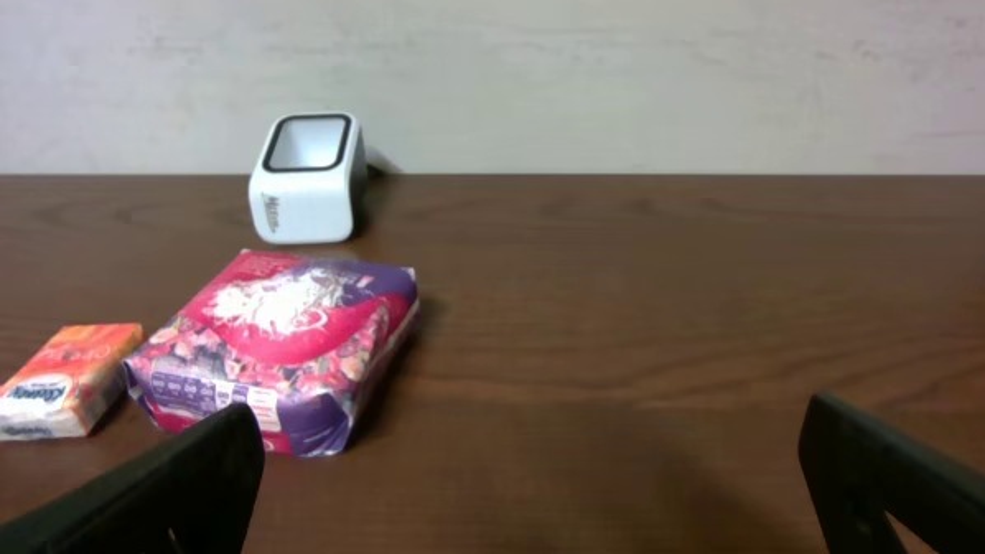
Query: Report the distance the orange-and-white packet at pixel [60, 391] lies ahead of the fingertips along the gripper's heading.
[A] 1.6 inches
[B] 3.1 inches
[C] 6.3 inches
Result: [C]
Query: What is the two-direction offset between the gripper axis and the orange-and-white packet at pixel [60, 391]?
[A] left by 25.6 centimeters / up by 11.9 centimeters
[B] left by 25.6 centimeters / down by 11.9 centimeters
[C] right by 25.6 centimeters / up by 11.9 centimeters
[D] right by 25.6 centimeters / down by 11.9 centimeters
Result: [B]
